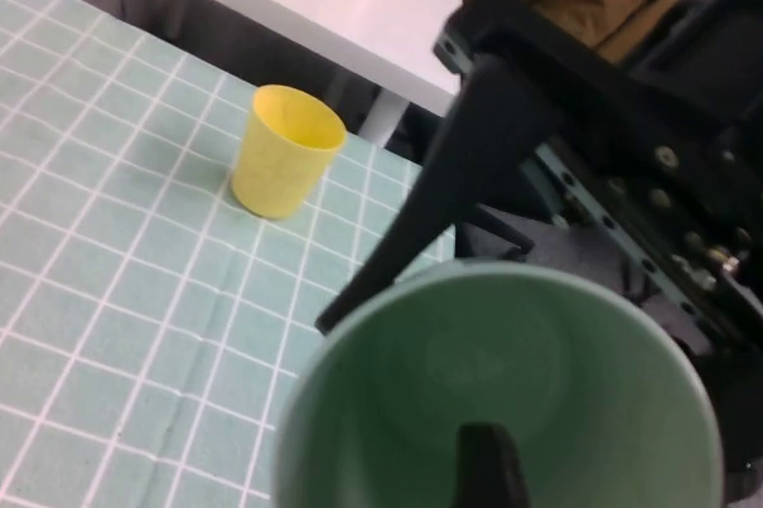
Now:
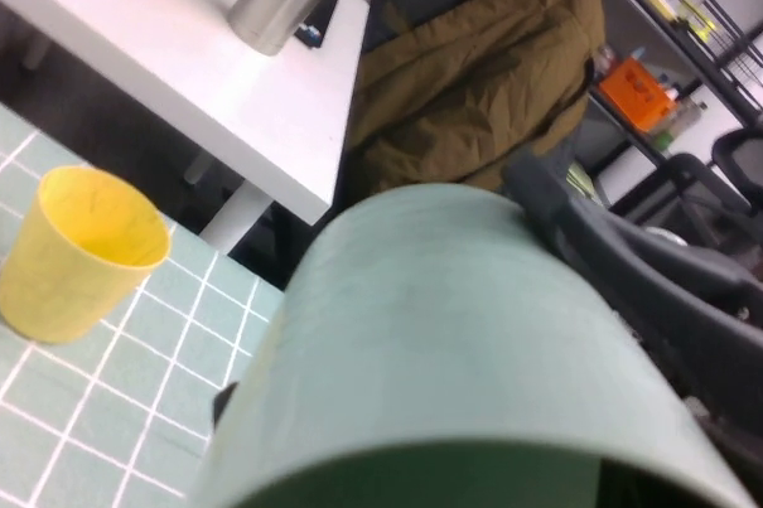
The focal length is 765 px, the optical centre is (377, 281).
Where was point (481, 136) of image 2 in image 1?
[594, 12]
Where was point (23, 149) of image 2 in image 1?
[220, 87]
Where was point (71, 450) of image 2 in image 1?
[305, 286]
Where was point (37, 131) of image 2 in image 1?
[226, 73]
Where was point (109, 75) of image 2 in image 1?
[261, 20]
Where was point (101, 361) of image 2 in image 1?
[311, 228]
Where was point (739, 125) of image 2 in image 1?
out of view
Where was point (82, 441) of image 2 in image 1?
[311, 280]
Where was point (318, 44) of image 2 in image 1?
out of view
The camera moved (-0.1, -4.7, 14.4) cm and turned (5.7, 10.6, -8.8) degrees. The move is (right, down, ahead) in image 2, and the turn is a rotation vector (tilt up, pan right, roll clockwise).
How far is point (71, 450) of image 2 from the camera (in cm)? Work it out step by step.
In image 1: (305, 286)
Lens distortion: small
Corrected for the turn = (305, 286) rotated by (-5.7, -10.6, 8.8) degrees = (152, 341)
Parallax in y = 341 - 450 = -109 px
Pixels from centre = 341 - 281 = 60 px
Depth = (focal length * move down - pixels from centre * move ahead) / parallax = (765 * (-4.7) - 60 * 14.4) / (-109) = (-3595.5 - 864) / (-109) = -4459.5 / (-109) = 40.9 cm
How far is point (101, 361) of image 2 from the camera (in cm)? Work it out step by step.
In image 1: (311, 228)
Lens distortion: small
Corrected for the turn = (311, 228) rotated by (-5.7, -10.6, 8.8) degrees = (169, 283)
Parallax in y = 283 - 361 = -78 px
Pixels from centre = 283 - 281 = 2 px
Depth = (focal length * move down - pixels from centre * move ahead) / parallax = (765 * (-4.7) - 2 * 14.4) / (-78) = (-3595.5 - 28.8) / (-78) = -3624.3 / (-78) = 46.5 cm
